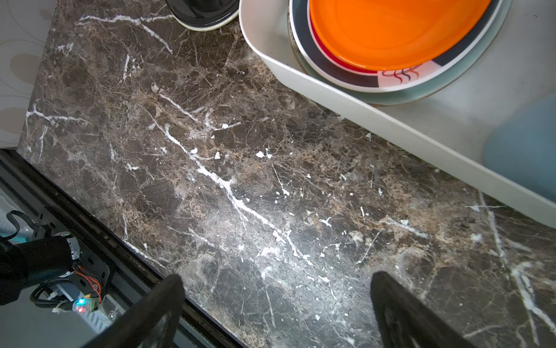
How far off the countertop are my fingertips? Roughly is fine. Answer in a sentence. I'd estimate 14 centimetres.
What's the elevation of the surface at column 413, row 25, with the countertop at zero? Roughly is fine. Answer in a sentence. Its height is 4 centimetres.
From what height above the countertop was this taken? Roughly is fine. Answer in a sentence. The camera is at 23 centimetres.
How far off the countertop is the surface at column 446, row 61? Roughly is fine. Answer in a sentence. Its height is 3 centimetres.
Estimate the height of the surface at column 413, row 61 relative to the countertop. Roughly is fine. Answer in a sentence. Its height is 4 centimetres.
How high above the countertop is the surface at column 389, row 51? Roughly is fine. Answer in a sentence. Its height is 4 centimetres.
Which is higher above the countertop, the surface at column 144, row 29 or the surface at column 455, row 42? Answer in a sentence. It's the surface at column 455, row 42.
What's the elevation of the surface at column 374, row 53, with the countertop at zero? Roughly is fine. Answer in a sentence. Its height is 4 centimetres.
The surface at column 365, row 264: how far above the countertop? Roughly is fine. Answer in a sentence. Its height is 0 centimetres.
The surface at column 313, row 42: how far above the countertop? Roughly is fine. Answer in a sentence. It's 4 centimetres up.
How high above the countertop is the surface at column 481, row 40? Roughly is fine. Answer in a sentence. Its height is 3 centimetres.
